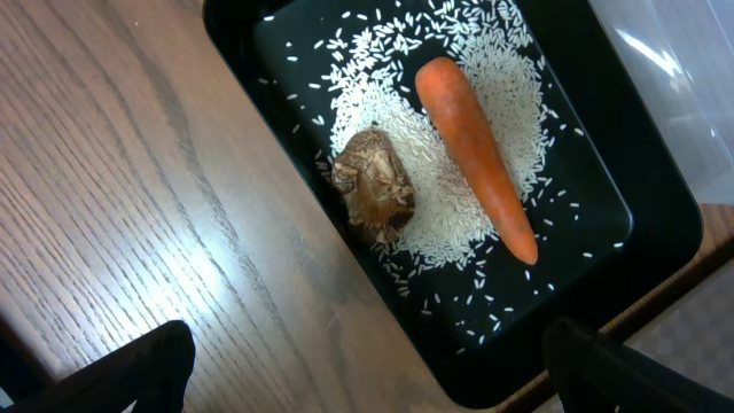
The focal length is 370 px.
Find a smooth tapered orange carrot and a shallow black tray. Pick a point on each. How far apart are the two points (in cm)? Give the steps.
Smooth tapered orange carrot: pixel (447, 95), depth: about 20.9 cm
Shallow black tray: pixel (638, 210), depth: about 25.3 cm
Gap in the image plane: about 15.4 cm
Depth gap = 25.3 - 20.9 = 4.4 cm
Straight-line distance = sqrt(gap in the image plane^2 + depth gap^2) = sqrt(15.4^2 + 4.4^2) = 16.0 cm
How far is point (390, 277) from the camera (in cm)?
23.7
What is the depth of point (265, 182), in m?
0.227
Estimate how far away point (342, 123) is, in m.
0.227
